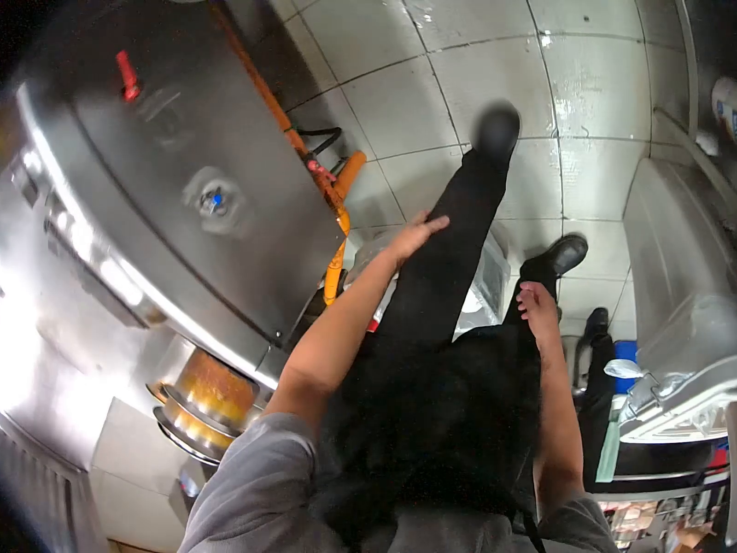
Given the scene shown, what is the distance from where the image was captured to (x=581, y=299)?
0.993 meters

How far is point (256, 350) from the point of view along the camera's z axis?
518 millimetres

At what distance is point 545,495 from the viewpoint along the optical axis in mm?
281

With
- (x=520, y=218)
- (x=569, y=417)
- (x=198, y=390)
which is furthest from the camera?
(x=520, y=218)

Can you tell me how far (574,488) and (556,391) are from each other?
177 millimetres

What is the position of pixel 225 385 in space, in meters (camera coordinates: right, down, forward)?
(-0.381, 0.280, 0.639)

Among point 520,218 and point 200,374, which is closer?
point 200,374

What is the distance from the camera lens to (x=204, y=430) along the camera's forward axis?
0.577m

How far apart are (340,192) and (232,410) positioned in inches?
27.86

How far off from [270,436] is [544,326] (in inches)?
18.81

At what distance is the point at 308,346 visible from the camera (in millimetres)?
374

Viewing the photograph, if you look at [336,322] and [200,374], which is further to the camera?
[200,374]

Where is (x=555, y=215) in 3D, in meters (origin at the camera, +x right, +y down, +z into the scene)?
(0.634, -0.214, 0.801)

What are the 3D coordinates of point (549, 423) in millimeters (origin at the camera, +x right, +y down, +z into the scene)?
(292, 242, 350)

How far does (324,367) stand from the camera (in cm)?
36.6

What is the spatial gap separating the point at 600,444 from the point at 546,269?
0.786m

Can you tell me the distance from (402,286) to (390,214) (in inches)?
27.40

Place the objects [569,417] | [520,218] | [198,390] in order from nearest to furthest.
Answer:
[569,417], [198,390], [520,218]

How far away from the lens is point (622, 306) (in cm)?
88.8

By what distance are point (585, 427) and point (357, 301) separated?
3.854 feet

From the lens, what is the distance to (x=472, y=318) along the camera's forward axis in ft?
3.070

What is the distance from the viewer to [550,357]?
0.416 meters
